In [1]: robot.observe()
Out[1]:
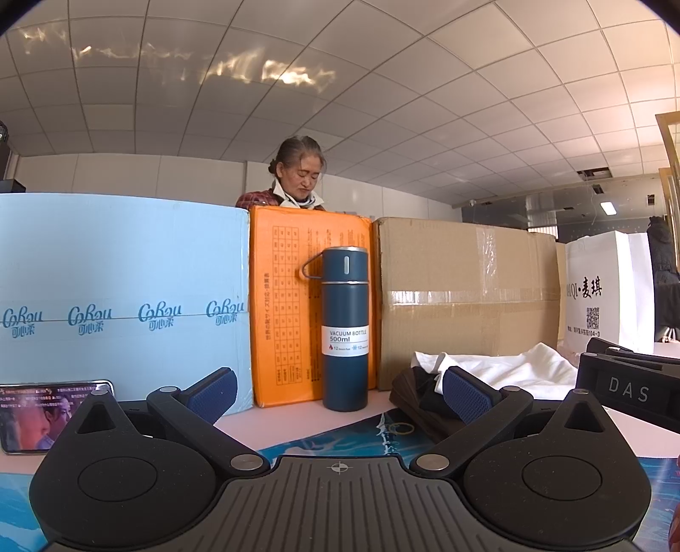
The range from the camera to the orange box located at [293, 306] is 46.3 cm.
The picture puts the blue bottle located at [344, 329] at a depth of 43.2 cm.
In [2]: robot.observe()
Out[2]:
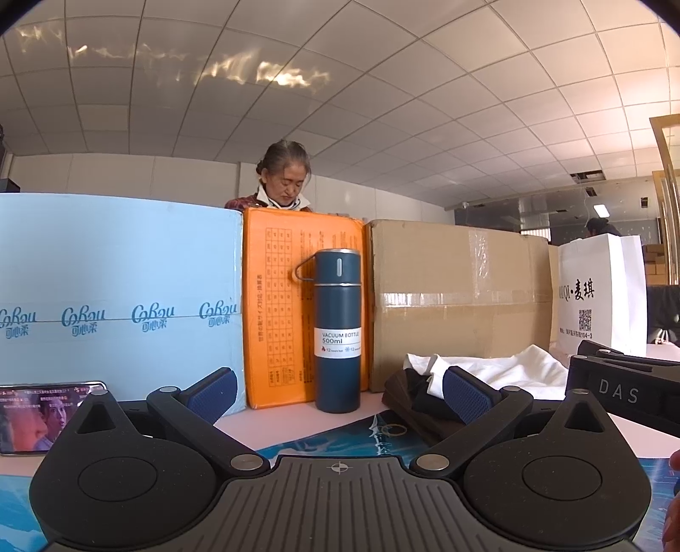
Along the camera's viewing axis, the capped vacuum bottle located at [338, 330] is 43.3 cm out.
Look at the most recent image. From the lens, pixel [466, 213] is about 516.8 cm away.
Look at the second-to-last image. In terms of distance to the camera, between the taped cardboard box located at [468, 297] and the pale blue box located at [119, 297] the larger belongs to the taped cardboard box.
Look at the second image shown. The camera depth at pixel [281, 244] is 45.8 cm.
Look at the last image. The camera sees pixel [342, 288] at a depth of 43.5 cm.
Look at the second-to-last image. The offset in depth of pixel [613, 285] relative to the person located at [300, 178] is -47.3 cm.
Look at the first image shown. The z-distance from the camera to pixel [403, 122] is 274.1 cm.
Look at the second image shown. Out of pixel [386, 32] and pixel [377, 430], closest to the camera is pixel [377, 430].
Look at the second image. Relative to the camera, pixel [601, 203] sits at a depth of 364.2 cm.
